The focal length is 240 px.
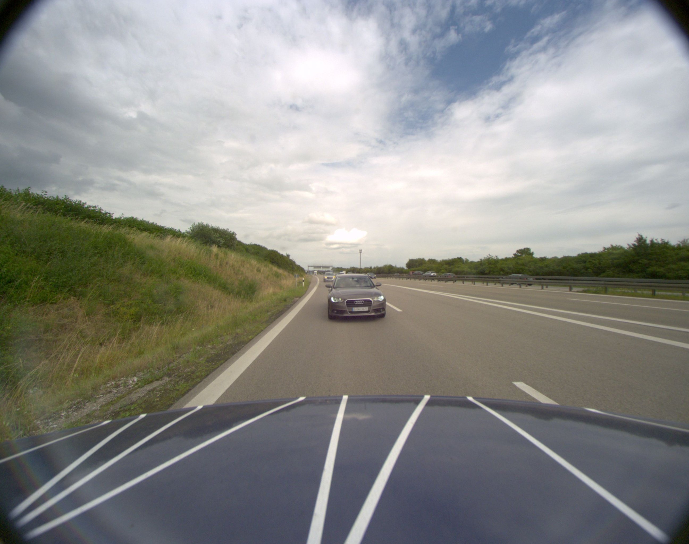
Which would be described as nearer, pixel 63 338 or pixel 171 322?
pixel 63 338

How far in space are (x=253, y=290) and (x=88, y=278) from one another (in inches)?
333

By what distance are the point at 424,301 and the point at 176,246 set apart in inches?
637

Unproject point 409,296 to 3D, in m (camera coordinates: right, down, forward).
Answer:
(4.05, 1.39, 15.38)

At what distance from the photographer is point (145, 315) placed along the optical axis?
7.75 m

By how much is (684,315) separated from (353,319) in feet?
35.5

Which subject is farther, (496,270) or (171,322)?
(496,270)

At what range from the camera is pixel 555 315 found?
8370 millimetres

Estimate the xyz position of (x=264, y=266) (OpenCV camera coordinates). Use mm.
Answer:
(-13440, -1451, 39843)

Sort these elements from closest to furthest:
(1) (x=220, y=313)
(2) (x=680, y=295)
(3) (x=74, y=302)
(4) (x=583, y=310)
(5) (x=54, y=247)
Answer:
(3) (x=74, y=302) → (5) (x=54, y=247) → (4) (x=583, y=310) → (1) (x=220, y=313) → (2) (x=680, y=295)

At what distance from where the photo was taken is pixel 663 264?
2593 centimetres

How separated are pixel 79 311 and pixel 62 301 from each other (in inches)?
20.1

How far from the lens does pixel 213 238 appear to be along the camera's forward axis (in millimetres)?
43102

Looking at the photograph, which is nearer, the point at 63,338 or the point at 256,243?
the point at 63,338

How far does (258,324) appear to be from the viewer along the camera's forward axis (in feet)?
26.3

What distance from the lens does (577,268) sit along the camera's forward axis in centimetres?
3299

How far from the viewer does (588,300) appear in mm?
12323

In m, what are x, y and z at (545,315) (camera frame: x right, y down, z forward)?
(6.88, 1.41, 8.34)

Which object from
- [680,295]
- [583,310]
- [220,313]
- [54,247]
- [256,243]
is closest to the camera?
[54,247]

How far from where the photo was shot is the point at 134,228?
21504 mm

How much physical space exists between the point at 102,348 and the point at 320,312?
6.33m

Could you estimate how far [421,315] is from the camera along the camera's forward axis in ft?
29.5

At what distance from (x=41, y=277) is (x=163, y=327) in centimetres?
316
